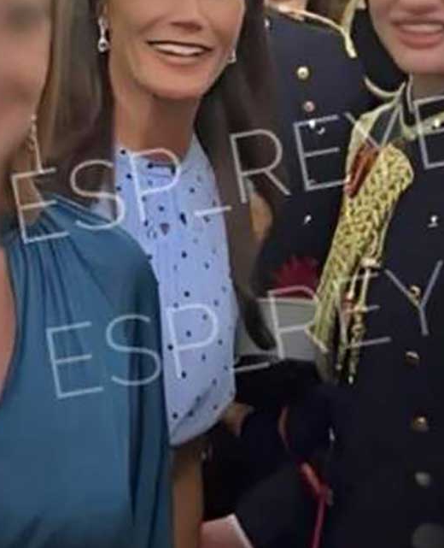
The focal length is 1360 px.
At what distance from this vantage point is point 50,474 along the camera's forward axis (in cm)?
83

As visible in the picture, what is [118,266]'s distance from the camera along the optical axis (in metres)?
0.83

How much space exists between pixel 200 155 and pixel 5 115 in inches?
4.7

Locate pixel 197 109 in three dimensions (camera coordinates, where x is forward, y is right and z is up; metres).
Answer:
(0.81, -0.01, 0.10)

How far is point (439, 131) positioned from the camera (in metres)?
0.78

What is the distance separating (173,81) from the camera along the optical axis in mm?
804

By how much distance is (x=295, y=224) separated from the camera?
2.71 ft

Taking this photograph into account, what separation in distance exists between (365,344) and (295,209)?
0.09 meters

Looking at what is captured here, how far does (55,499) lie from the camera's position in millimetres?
832

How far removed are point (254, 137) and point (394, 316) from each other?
0.45 feet

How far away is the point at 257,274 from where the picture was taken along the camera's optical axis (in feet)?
2.73

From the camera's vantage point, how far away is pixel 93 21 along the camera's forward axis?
787mm

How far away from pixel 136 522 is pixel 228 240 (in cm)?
18

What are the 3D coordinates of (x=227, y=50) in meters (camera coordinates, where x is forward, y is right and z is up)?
(0.81, 0.00, 0.13)

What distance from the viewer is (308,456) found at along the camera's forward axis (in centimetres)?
85

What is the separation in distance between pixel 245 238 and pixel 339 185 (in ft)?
0.22

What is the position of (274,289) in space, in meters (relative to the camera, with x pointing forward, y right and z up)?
(0.83, 0.03, -0.01)

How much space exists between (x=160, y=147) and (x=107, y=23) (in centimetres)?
8
